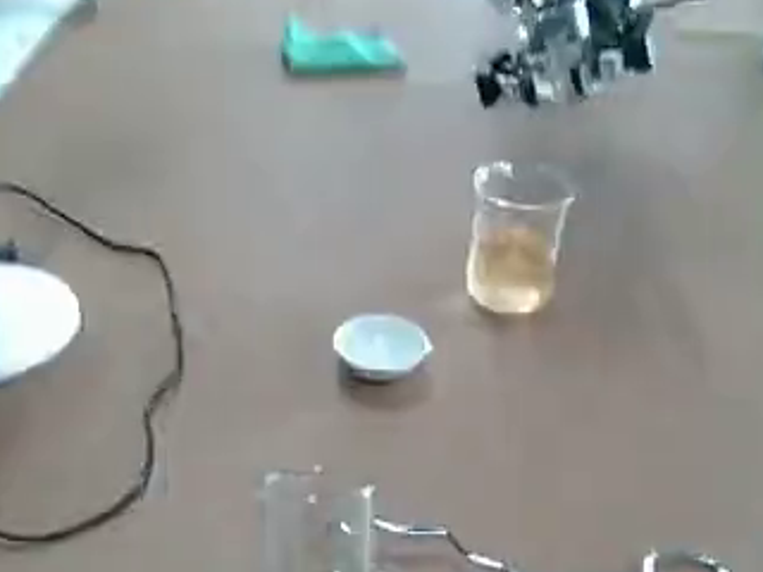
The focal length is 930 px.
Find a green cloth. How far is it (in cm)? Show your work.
Location: (313, 53)
Opposite edges: (282, 43), (401, 67)
Size in pixels = sqrt((401 - 282)**2 + (67 - 43)**2) = 121 px
Actual size ~ 15.4 cm
Depth = focal length * actual size / size in pixels = 930 * 15.4 / 121 = 118.4 cm
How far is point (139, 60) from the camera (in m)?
1.126
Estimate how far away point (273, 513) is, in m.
0.146
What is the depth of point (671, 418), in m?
0.645
